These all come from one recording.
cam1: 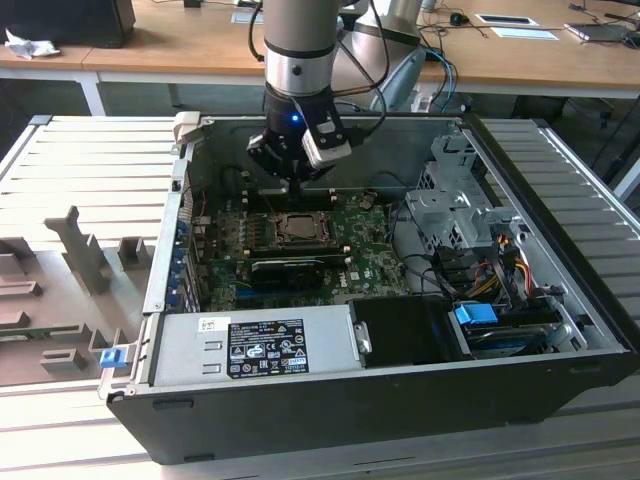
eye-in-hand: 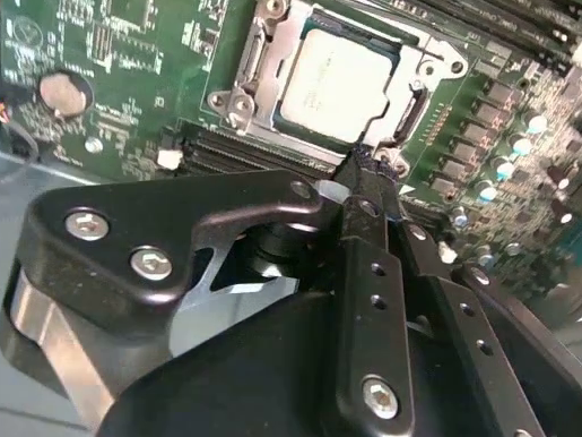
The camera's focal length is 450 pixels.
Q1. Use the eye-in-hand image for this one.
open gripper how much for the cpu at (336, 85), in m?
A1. The span of the cpu at (336, 85) from edge to edge is 0.042 m.

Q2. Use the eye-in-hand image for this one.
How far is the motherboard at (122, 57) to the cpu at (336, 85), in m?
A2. The direct distance between the motherboard at (122, 57) and the cpu at (336, 85) works out to 0.096 m.

